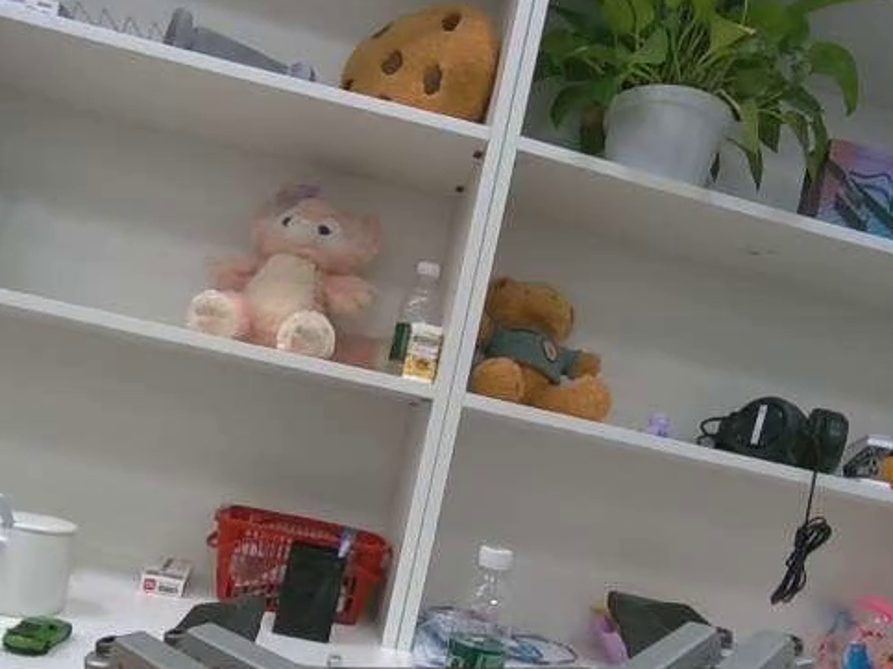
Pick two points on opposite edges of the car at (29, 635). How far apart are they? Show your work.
Real size ≈ 6.4 cm
Edges: (4, 635), (71, 635)
Apparent size = 71 - 4 = 67 px
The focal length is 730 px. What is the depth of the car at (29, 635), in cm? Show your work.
Distance from the camera = focal length * real size / apparent size = 730 * 6.4 / 67 = 69.7 cm
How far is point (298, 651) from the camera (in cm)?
83.8
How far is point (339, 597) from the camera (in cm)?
90.8
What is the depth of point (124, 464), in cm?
113.0
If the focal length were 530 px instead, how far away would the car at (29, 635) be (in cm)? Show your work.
Distance from the camera = focal length * real size / apparent size = 530 * 6.4 / 67 = 50.6 cm
